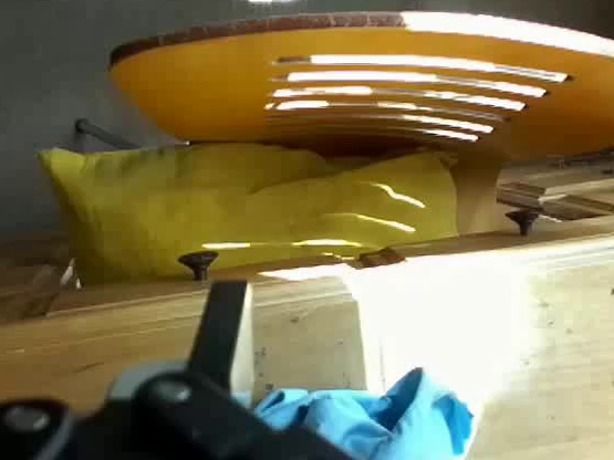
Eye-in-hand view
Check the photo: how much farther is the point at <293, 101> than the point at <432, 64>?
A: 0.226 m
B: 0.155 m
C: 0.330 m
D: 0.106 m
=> D
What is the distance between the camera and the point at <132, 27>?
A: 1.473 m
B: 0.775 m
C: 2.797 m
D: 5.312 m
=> A
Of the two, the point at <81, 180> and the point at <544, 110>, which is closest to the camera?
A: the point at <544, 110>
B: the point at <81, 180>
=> A
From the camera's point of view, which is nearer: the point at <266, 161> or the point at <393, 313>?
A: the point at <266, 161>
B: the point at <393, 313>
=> B
